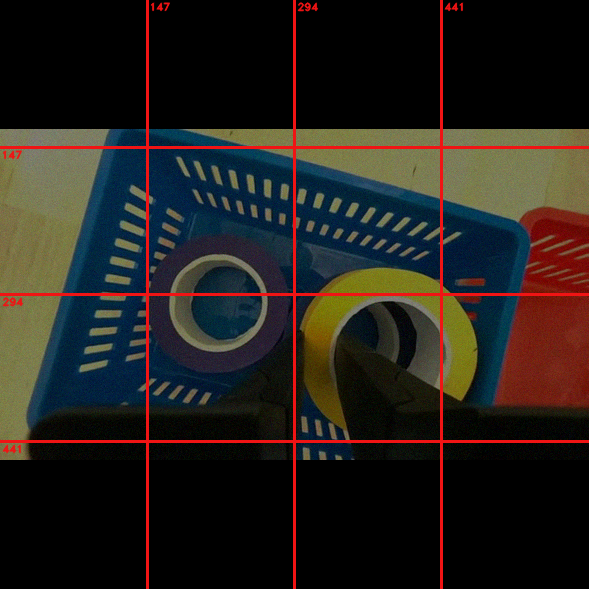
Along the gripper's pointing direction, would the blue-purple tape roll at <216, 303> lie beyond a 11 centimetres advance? no
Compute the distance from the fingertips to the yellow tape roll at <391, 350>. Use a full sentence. The distance separating the yellow tape roll at <391, 350> from the fingertips is 4.0 centimetres.
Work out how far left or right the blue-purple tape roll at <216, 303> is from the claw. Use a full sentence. In the left-right direction, the blue-purple tape roll at <216, 303> is displaced from the claw by 5.0 centimetres to the left.
